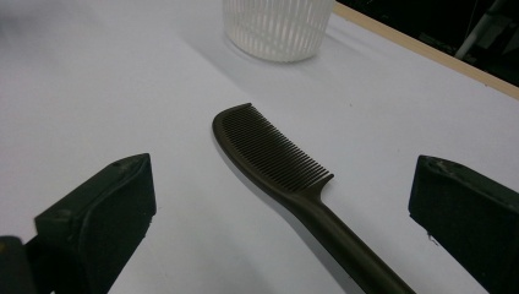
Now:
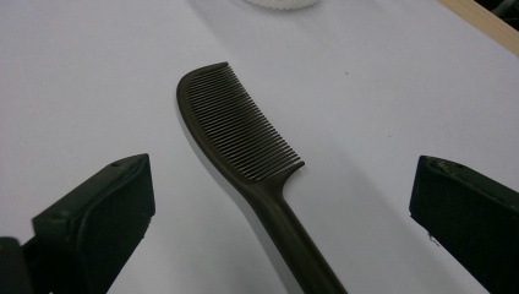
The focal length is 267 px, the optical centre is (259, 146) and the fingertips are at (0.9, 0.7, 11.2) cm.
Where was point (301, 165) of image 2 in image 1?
[332, 177]
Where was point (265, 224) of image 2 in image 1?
[309, 226]
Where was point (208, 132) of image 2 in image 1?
[247, 156]
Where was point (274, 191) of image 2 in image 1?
[314, 199]
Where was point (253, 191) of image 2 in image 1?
[296, 200]
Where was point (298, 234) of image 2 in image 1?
[343, 230]
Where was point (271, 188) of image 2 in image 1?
[310, 196]
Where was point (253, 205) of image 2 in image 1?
[297, 212]
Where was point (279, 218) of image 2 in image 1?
[323, 218]
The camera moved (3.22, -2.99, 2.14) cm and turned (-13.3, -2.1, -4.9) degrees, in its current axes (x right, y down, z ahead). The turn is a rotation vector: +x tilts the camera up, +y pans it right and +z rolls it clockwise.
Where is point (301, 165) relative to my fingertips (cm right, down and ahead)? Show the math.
Match in image 1: (332, 177)
Lens distortion: small
Corrected for the turn = (332, 177) rotated by (13.3, 2.1, 4.9) degrees = (342, 121)
Shift in y = 121 - 165 = -44 px
Pixels from centre = 121 - 146 = -25 px
Depth = (focal length × move down - pixels from centre × move ahead) / shift = (267 × (-2.99) - (-25) × 2.14) / (-44) = (-798.33 - (-53.5)) / (-44) = -744.83 / (-44) = 16.9 cm
Right of the camera = (x - centre x) × depth / focal length = (301 - 259) × 16.9 / 267 = 2.7 cm
Down from the camera = (y - centre y) × depth / focal length = (165 - 146) × 16.9 / 267 = 1.2 cm
Offset = (right, down, depth) - fingertips = (2.7, 1.2, 16.9) - (0.9, 0.7, 11.2) = (1.8, 0.5, 5.7) cm
Between the fingers? no
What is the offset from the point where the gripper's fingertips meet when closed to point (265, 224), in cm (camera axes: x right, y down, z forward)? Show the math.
Match in image 1: (309, 226)
Lens distortion: small
Corrected for the turn = (309, 226) rotated by (13.3, 2.1, 4.9) degrees = (313, 166)
Shift in y = 166 - 224 = -58 px
Pixels from centre = 166 - 146 = 20 px
Depth = (focal length × move down - pixels from centre × move ahead) / shift = (267 × (-2.99) - 20 × 2.14) / (-58) = (-798.33 - 42.8) / (-58) = -841.13 / (-58) = 14.5 cm
Right of the camera = (x - centre x) × depth / focal length = (265 - 259) × 14.5 / 267 = 0.3 cm
Down from the camera = (y - centre y) × depth / focal length = (224 - 146) × 14.5 / 267 = 4.2 cm
Offset = (right, down, depth) - fingertips = (0.3, 4.2, 14.5) - (0.9, 0.7, 11.2) = (-0.6, 3.5, 3.3) cm
Between the fingers? no
